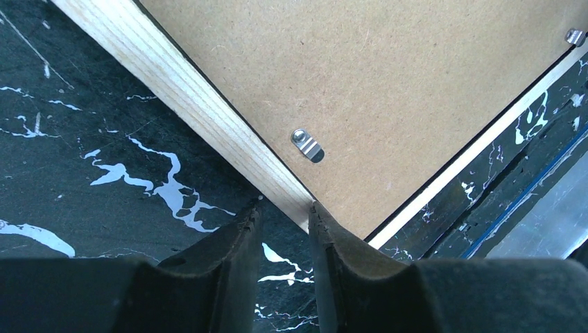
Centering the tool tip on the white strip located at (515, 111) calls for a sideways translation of 156 millimeters right.
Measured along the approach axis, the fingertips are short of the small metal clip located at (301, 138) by 16 millimeters.
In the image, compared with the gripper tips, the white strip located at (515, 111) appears higher.
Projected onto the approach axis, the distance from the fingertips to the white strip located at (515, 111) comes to 76 millimeters.
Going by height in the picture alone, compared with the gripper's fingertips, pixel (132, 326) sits lower.
